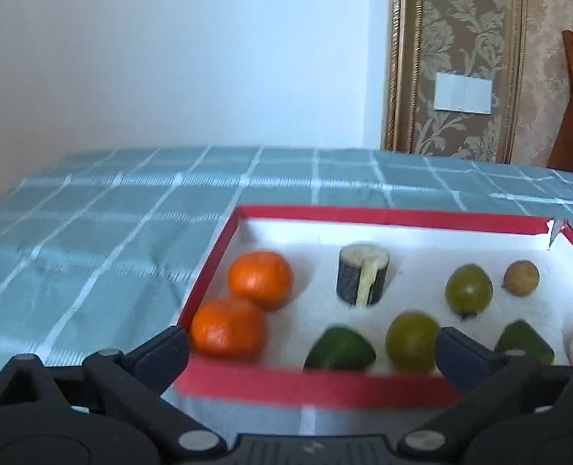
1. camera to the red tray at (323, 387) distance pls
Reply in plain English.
The camera is 173 mm from the red tray at (323, 387).
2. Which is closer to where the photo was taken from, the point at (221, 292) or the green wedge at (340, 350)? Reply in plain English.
Going with the green wedge at (340, 350).
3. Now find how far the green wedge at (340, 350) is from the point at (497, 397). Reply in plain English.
That's roughly 123 mm.
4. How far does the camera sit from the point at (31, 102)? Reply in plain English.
It's about 709 mm away.
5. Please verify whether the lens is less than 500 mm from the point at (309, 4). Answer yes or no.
No
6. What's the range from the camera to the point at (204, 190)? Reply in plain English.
Estimated at 458 mm.
